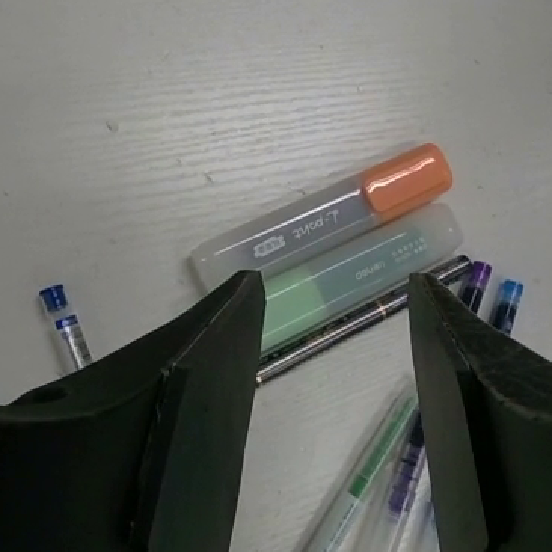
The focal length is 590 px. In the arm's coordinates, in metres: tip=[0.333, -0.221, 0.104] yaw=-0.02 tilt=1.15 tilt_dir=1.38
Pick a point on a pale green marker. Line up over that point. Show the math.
Pale green marker: at (311, 294)
Going straight down, the gripper lands at: (261, 311)
Offset right in the picture ≈ 0.018 m
Offset up in the picture ≈ 0.006 m
Picture right, in the arm's axes = (cos(yaw), sin(yaw)) = (cos(-0.02), sin(-0.02)) = (1.000, -0.020)
Picture up, in the arm's axes = (-sin(yaw), cos(yaw)) = (0.020, 1.000)
Move = offset right * picture right + offset up * picture up = 0.018 * (1.000, -0.020) + 0.006 * (0.020, 1.000) = (0.018, 0.006) m
New position = tip + move = (0.333, -0.221) + (0.018, 0.006) = (0.351, -0.215) m
Length of the move = sqrt(0.018^2 + 0.006^2) = 0.019 m
Lined up before the move (within 0.02 m)? 0.019 < 0.02, so yes
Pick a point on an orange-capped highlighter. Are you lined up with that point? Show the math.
Orange-capped highlighter: at (371, 198)
Going straight down, the gripper lands at: (261, 311)
Offset right in the picture ≈ 0.041 m
Offset up in the picture ≈ 0.046 m
Picture right, in the arm's axes = (cos(yaw), sin(yaw)) = (cos(-0.02), sin(-0.02)) = (1.000, -0.020)
Picture up, in the arm's axes = (-sin(yaw), cos(yaw)) = (0.020, 1.000)
Move = offset right * picture right + offset up * picture up = 0.041 * (1.000, -0.020) + 0.046 * (0.020, 1.000) = (0.042, 0.045) m
New position = tip + move = (0.333, -0.221) + (0.042, 0.045) = (0.375, -0.176) m
Length of the move = sqrt(0.042^2 + 0.045^2) = 0.062 m
Lined up (within 0.02 m)? 0.062 >= 0.02, so no
